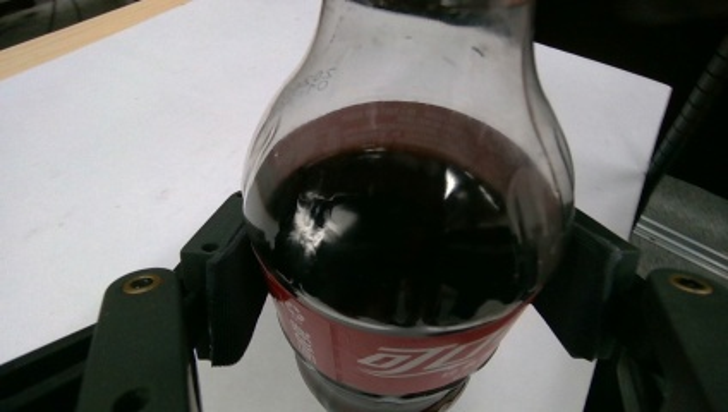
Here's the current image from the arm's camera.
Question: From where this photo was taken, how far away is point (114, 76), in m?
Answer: Seen from the camera, point (114, 76) lies at a depth of 0.339 m.

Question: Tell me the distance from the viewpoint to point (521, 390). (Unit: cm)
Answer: The camera sees point (521, 390) at a depth of 19.1 cm.

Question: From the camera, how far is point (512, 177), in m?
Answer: Along the camera's viewing axis, point (512, 177) is 0.067 m out.

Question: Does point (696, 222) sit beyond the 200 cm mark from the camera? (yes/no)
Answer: no

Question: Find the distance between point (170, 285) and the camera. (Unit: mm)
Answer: Point (170, 285) sits 71 mm from the camera.

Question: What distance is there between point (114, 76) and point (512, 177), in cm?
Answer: The actual distance between point (114, 76) and point (512, 177) is close to 39.1 cm.

